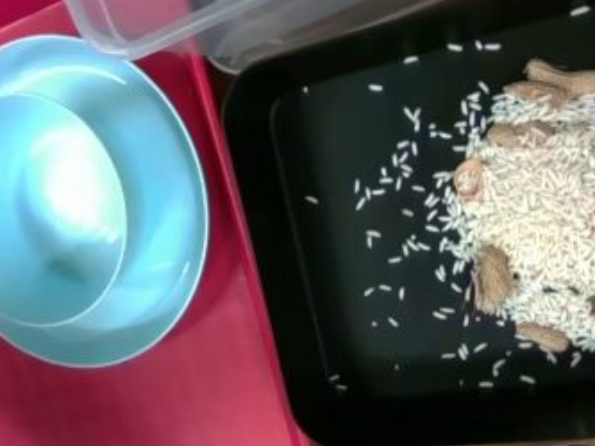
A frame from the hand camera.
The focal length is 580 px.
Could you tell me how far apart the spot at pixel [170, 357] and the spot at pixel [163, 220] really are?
89 mm
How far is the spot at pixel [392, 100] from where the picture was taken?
280 mm
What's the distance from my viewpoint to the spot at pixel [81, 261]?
337 mm
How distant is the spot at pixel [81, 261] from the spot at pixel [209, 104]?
125 mm
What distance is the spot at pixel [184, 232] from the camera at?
307 mm
